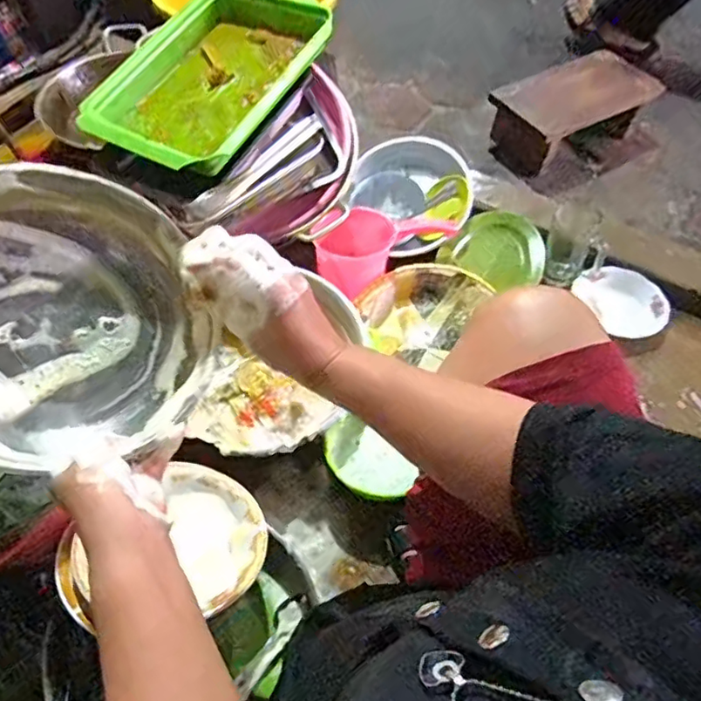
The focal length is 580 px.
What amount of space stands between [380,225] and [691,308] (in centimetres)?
53.7

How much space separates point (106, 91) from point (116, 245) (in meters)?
0.600

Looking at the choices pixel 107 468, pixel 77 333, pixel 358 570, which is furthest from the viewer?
pixel 358 570

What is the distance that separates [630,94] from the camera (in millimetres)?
1351

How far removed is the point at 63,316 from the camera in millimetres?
471

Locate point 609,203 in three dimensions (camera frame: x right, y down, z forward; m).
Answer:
(0.579, -0.326, 1.414)

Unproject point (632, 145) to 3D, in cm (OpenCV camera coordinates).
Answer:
(60.2, -43.7, 136.6)

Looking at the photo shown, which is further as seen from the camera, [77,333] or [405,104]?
[405,104]

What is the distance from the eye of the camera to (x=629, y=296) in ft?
3.447

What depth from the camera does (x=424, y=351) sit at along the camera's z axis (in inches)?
39.02

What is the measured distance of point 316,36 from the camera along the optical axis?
0.997 m

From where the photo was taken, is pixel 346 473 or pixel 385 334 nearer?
pixel 346 473

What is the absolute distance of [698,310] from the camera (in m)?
1.033

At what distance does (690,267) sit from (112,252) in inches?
39.02

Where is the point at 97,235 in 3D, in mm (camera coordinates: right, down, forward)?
(-219, -98, 488)

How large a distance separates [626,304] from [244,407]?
67.7cm

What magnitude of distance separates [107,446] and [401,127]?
1309 millimetres

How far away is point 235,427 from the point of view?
0.860 metres

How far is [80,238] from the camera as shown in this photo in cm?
48.5

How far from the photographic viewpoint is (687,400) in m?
0.960

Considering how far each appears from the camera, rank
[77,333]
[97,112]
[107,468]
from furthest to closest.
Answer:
[97,112], [77,333], [107,468]

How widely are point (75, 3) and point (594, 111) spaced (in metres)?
1.223

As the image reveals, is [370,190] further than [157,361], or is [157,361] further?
[370,190]
